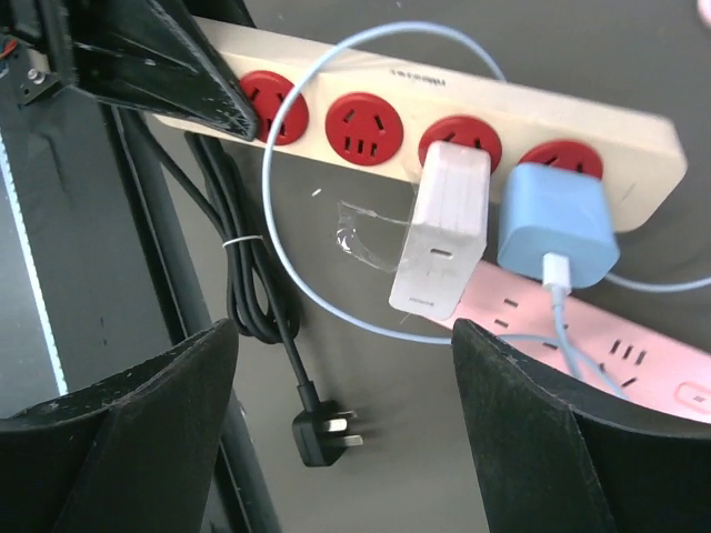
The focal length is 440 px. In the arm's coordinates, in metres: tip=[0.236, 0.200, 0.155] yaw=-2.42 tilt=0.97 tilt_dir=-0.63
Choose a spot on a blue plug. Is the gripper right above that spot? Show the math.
Blue plug: at (557, 228)
Going straight down, the gripper lands at: (413, 315)
Offset right in the picture ≈ 0.073 m
Offset up in the picture ≈ 0.037 m
Picture right, in the arm's axes = (cos(yaw), sin(yaw)) = (cos(-2.42), sin(-2.42)) = (-0.751, -0.661)
Picture up, in the arm's axes = (-sin(yaw), cos(yaw)) = (0.661, -0.751)
Move = offset right × picture right + offset up × picture up = 0.073 × (-0.751, -0.661) + 0.037 × (0.661, -0.751) = (-0.030, -0.076) m
New position = tip + move = (0.236, 0.200) + (-0.030, -0.076) = (0.206, 0.124) m
Length of the move = √((-0.030)² + (-0.076)²) = 0.082 m
Lined up (within 0.02 m)? 0.082 ≥ 0.02, so no
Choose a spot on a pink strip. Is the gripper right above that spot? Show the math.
Pink strip: at (621, 349)
Going straight down, the gripper lands at: (413, 315)
Offset right in the picture ≈ 0.116 m
Offset up in the picture ≈ -0.015 m
Picture right, in the arm's axes = (cos(yaw), sin(yaw)) = (cos(-2.42), sin(-2.42)) = (-0.751, -0.661)
Picture up, in the arm's axes = (-sin(yaw), cos(yaw)) = (0.661, -0.751)
Move = offset right × picture right + offset up × picture up = 0.116 × (-0.751, -0.661) + (-0.015) × (0.661, -0.751) = (-0.097, -0.065) m
New position = tip + move = (0.236, 0.200) + (-0.097, -0.065) = (0.139, 0.135) m
Length of the move = √((-0.097)² + (-0.065)²) = 0.117 m
Lined up (within 0.02 m)? 0.117 ≥ 0.02, so no
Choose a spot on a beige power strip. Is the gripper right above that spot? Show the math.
Beige power strip: at (446, 82)
Going straight down, the gripper lands at: (413, 315)
Offset right in the picture ≈ 0.032 m
Offset up in the picture ≈ 0.104 m
Picture right, in the arm's axes = (cos(yaw), sin(yaw)) = (cos(-2.42), sin(-2.42)) = (-0.751, -0.661)
Picture up, in the arm's axes = (-sin(yaw), cos(yaw)) = (0.661, -0.751)
Move = offset right × picture right + offset up × picture up = 0.032 × (-0.751, -0.661) + 0.104 × (0.661, -0.751) = (0.045, -0.099) m
New position = tip + move = (0.236, 0.200) + (0.045, -0.099) = (0.281, 0.101) m
Length of the move = √(0.045² + (-0.099)²) = 0.109 m
Lined up (within 0.02 m)? 0.109 ≥ 0.02, so no
